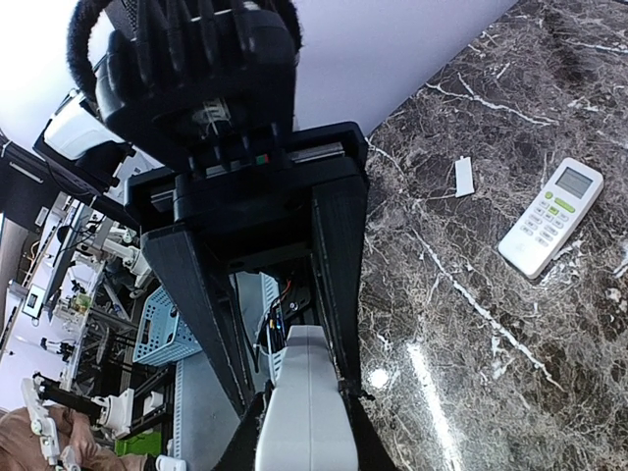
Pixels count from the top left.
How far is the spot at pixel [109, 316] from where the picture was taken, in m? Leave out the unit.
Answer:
2.880
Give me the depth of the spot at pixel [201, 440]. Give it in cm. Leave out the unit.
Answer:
56.3
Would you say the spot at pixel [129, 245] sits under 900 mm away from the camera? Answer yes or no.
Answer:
No.
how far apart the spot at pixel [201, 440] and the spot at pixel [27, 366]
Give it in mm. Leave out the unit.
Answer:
3402
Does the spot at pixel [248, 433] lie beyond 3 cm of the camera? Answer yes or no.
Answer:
Yes.
